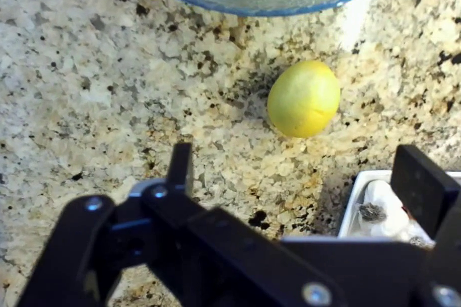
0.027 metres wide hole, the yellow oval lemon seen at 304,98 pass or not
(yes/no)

no

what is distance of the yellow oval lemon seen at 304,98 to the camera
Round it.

30 centimetres

